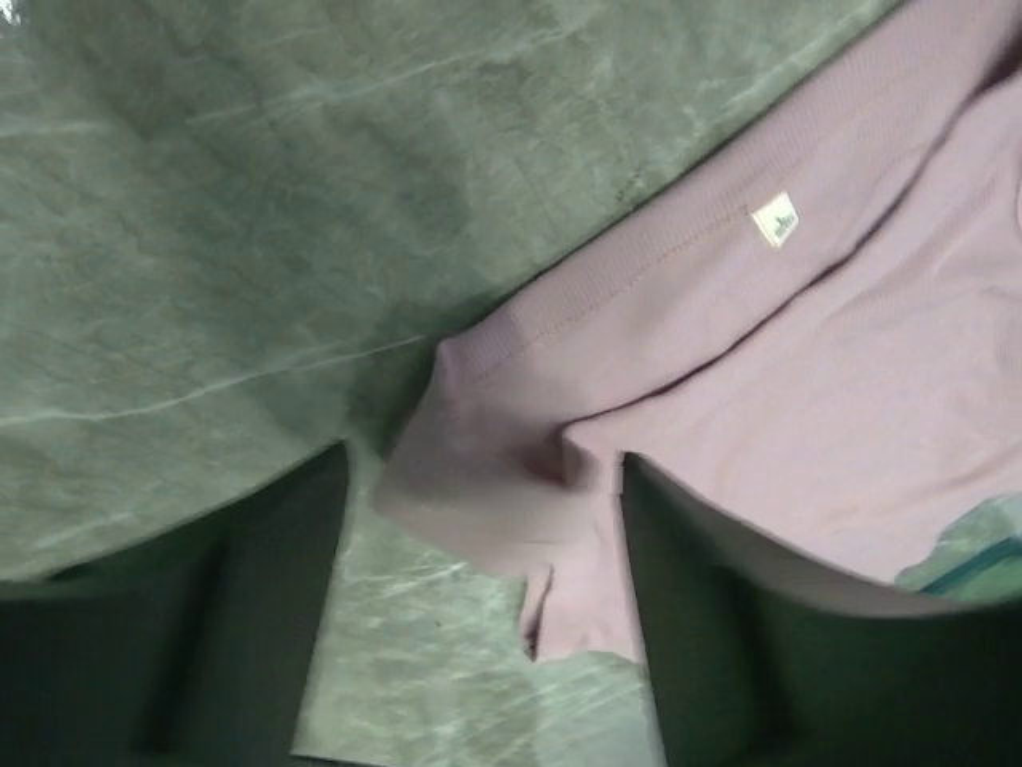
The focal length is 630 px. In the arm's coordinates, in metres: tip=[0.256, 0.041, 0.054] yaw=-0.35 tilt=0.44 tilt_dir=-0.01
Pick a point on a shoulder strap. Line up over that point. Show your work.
Shoulder strap: pixel (497, 497)
Going straight down, the gripper lands at: (424, 350)
Gap right in the picture ≈ 0.023 m
Gap up in the picture ≈ -0.083 m
Picture right, in the arm's axes = (cos(yaw), sin(yaw)) = (cos(-0.35), sin(-0.35)) = (0.939, -0.343)
Picture up, in the arm's axes = (-sin(yaw), cos(yaw)) = (0.343, 0.939)
Move = gap right * picture right + gap up * picture up = 0.023 * (0.939, -0.343) + (-0.083) * (0.343, 0.939) = (-0.007, -0.086) m
Goal = tip + move = (0.256, 0.041) + (-0.007, -0.086) = (0.249, -0.045) m
Length of the move = sqrt((-0.007)^2 + (-0.086)^2) = 0.086 m
Already lined up (within 0.02 m)? 0.086 >= 0.02, so no
